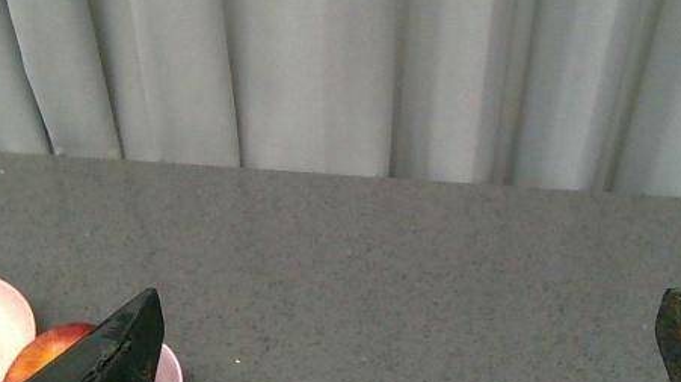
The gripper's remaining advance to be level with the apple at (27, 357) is 17 cm.
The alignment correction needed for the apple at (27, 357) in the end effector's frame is 20 cm left and 20 cm down.
